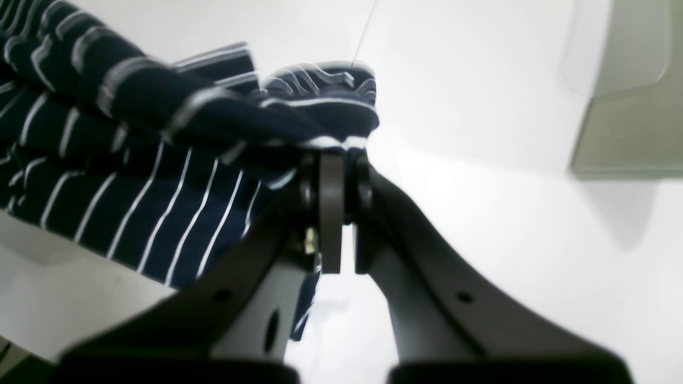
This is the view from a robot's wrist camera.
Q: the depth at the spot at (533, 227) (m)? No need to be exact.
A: 0.41
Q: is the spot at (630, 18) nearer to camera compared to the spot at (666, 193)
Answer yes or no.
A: yes
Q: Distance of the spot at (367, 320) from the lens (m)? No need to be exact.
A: 0.35
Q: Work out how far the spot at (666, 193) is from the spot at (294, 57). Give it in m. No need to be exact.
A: 0.63
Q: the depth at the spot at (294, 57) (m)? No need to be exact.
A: 0.33
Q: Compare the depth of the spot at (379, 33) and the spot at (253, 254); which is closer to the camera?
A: spot at (253, 254)
